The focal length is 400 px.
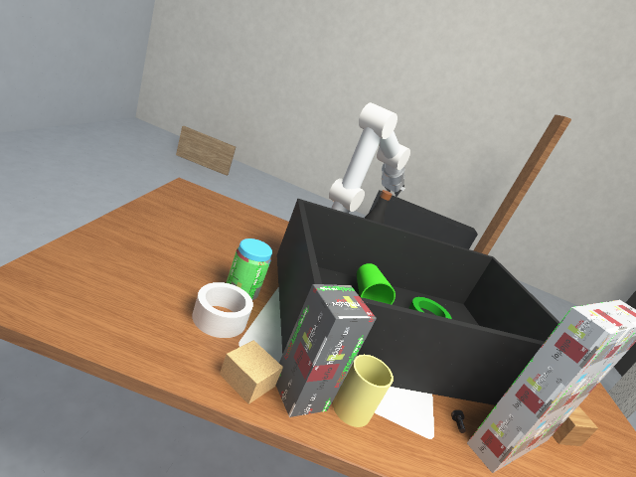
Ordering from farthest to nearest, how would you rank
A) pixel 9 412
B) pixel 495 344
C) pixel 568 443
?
pixel 9 412, pixel 568 443, pixel 495 344

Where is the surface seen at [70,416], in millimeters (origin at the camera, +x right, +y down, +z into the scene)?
(-799, 575, 1274)

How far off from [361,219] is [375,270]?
13.7 cm

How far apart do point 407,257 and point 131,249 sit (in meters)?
0.69

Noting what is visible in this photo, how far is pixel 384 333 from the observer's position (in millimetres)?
692

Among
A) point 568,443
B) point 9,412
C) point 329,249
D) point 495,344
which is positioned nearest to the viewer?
point 495,344

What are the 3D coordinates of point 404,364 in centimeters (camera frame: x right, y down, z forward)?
(16.1, 23.3, 73.3)

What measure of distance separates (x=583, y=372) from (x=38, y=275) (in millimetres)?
893

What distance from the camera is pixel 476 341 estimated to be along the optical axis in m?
0.73

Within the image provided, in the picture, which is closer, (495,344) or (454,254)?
(495,344)

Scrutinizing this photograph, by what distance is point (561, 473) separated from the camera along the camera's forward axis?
717 millimetres

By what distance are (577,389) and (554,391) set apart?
84mm

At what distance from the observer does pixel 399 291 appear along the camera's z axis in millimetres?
1114

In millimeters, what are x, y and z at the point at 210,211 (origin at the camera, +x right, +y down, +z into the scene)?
(-311, -79, 1139)

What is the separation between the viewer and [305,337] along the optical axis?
0.59 meters

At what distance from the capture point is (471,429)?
2.405 feet

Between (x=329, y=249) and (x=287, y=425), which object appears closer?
(x=287, y=425)

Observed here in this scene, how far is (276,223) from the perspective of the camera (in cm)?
123.2

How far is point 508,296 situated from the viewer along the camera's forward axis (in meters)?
1.03

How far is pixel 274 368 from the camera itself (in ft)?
2.06

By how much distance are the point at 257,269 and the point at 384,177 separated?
0.62 metres

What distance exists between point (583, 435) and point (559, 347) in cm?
34.9

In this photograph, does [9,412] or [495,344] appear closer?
[495,344]
